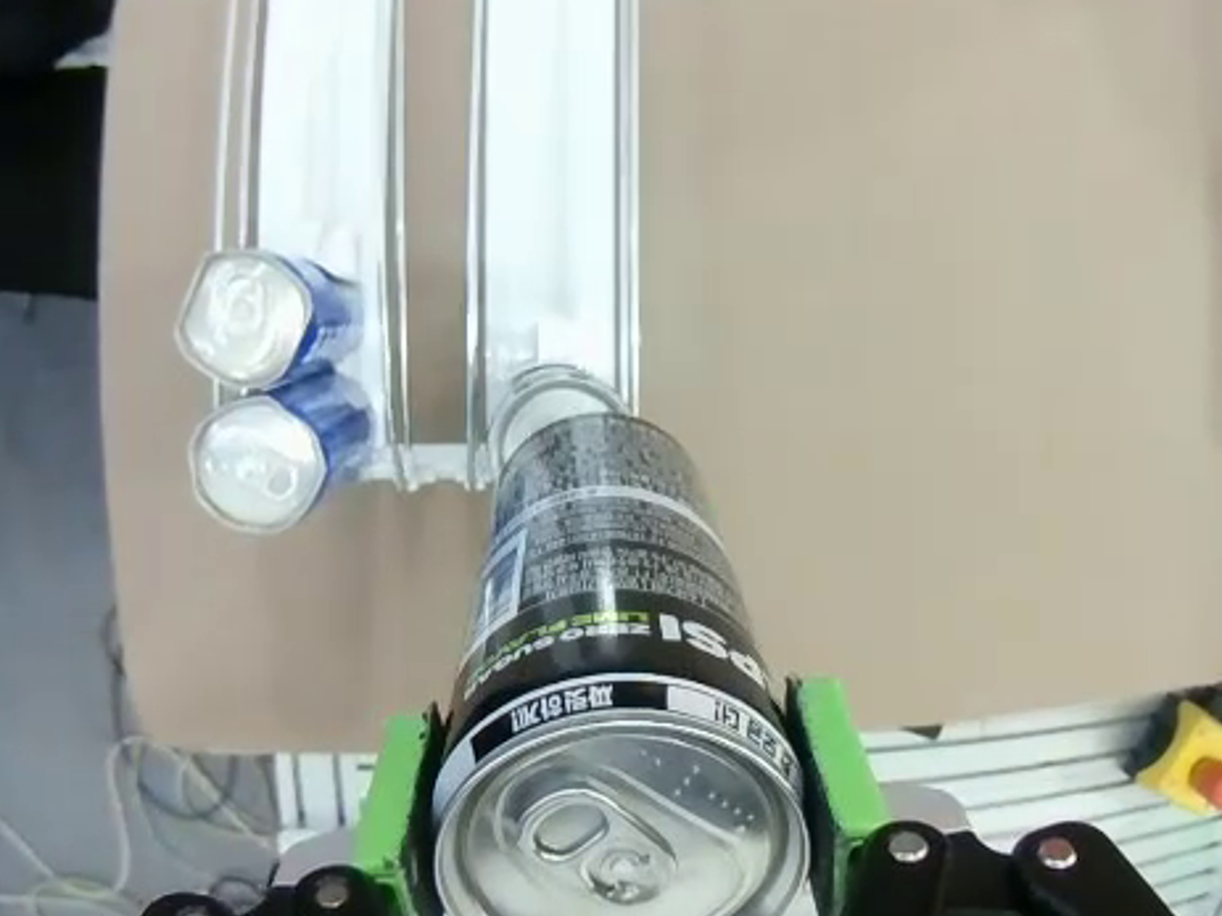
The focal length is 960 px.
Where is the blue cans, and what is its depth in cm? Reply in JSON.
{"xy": [273, 463], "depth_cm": 34.3}
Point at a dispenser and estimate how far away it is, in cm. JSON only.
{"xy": [550, 170], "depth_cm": 47.0}
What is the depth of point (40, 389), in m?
1.35
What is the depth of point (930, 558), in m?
0.51
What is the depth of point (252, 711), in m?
0.50
